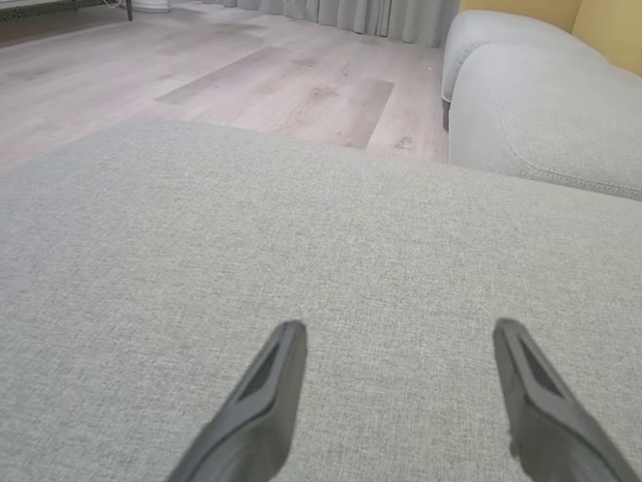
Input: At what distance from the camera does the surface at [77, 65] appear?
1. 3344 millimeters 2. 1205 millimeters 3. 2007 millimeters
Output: 3
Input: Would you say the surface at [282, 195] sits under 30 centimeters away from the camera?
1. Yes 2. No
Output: 2
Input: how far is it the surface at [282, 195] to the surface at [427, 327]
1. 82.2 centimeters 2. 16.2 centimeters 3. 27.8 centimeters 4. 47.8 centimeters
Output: 2
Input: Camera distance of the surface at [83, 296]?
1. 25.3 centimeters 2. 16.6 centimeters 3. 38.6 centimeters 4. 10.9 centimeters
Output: 1
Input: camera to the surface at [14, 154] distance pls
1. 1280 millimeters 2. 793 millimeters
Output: 1
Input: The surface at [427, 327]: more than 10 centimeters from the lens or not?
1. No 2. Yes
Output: 2
